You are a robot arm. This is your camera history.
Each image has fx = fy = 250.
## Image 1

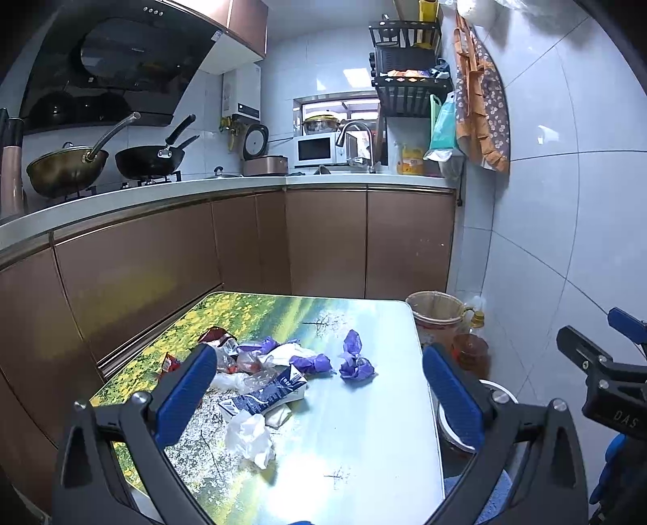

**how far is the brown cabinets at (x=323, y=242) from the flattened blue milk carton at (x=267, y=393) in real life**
I get 110.0 cm.

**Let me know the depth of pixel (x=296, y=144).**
172.9 cm or so.

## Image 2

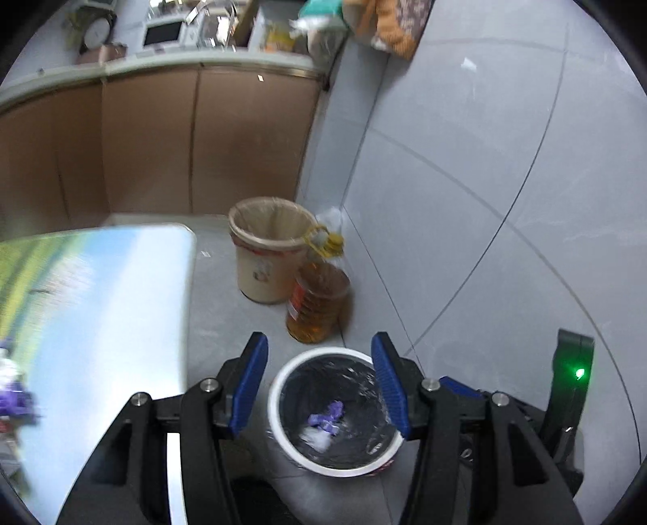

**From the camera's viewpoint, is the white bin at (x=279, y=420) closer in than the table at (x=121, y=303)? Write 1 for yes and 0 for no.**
0

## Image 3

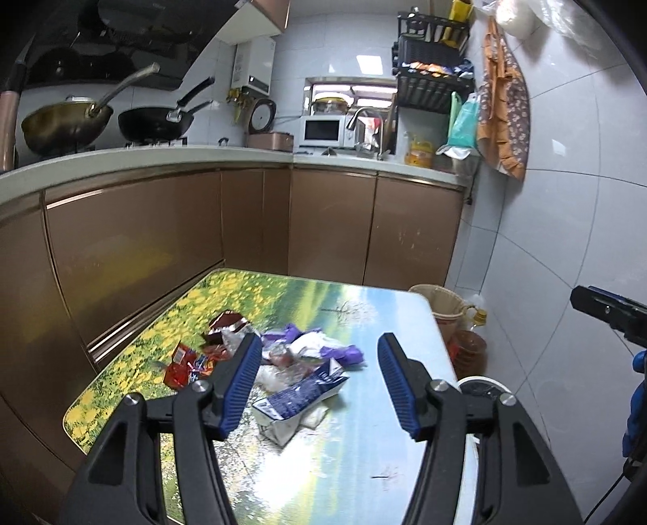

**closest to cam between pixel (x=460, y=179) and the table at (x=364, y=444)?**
I'd say the table at (x=364, y=444).

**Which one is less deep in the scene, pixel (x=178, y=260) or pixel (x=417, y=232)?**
The nearer one is pixel (x=178, y=260).

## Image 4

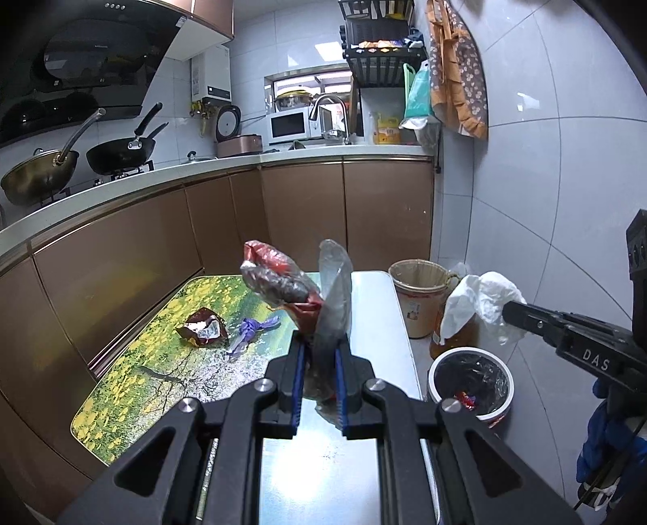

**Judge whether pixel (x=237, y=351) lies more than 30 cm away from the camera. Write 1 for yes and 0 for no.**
1

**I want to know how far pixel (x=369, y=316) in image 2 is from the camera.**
I'd say 64.8 cm.

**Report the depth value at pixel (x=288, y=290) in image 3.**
Looks like 59.5 cm.

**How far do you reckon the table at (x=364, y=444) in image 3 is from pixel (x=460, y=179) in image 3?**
The distance is about 117.5 cm.

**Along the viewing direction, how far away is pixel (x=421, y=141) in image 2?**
That's 44.7 cm.

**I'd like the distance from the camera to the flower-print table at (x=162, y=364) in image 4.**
It's about 38.1 cm away.

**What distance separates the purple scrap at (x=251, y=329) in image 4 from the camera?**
43.5 cm, roughly.

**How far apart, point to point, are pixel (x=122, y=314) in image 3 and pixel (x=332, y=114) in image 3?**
Roughly 176.2 cm in a straight line.

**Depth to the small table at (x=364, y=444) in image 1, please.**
26.5 cm from the camera.

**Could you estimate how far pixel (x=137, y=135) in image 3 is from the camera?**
Estimated at 60.5 cm.

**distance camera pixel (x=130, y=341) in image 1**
Roughly 50.0 cm.

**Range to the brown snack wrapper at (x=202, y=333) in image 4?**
42.6 cm.

